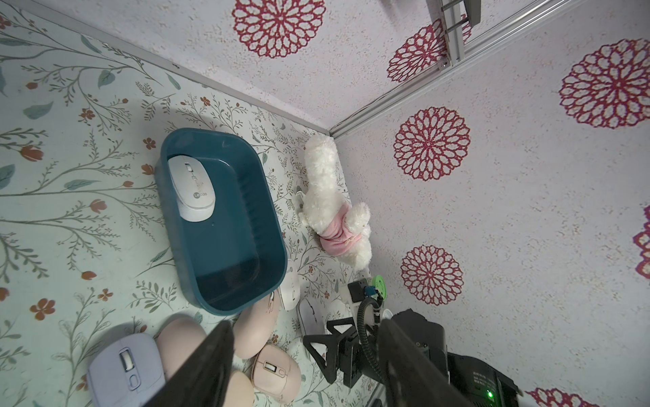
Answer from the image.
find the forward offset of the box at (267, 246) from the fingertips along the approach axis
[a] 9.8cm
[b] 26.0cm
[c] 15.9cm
b
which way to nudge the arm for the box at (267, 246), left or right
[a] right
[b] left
b
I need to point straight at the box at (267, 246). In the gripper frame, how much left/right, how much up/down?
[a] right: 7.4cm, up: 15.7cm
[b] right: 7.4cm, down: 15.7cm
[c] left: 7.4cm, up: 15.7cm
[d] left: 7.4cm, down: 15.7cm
d
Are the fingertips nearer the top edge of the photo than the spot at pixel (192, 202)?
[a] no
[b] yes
a
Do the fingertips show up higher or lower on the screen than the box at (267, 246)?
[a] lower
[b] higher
a
